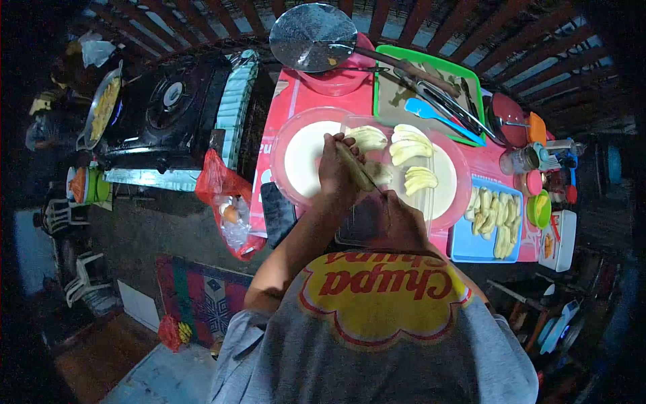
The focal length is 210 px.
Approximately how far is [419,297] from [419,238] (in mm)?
133

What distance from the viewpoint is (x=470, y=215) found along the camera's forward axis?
0.479m

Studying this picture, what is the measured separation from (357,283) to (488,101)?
0.688m

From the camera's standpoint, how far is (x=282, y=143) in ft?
1.470

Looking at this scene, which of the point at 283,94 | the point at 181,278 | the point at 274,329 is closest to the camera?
the point at 274,329

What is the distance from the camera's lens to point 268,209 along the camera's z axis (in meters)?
0.500

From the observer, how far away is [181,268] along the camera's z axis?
4.282 ft

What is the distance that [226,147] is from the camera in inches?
20.57

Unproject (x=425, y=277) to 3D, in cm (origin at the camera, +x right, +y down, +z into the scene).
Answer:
(11.3, 8.2, 22.0)

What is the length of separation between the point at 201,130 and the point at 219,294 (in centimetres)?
128.4

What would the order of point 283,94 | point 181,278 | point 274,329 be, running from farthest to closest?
point 181,278 > point 283,94 > point 274,329

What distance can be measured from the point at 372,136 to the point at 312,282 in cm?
31.2

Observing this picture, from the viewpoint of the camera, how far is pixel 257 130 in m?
0.691

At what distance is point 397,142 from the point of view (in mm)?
409

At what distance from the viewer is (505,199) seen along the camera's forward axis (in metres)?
0.484

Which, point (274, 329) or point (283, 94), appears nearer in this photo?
point (274, 329)

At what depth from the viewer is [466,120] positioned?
467 millimetres

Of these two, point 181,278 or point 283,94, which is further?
point 181,278

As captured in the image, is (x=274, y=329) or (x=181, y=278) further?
(x=181, y=278)

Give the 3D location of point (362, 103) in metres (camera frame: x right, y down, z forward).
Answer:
(0.089, -0.294, 0.516)

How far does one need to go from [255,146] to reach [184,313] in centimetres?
174.0

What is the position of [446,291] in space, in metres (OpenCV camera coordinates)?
(0.135, 0.095, 0.201)

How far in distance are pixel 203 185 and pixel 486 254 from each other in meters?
0.883
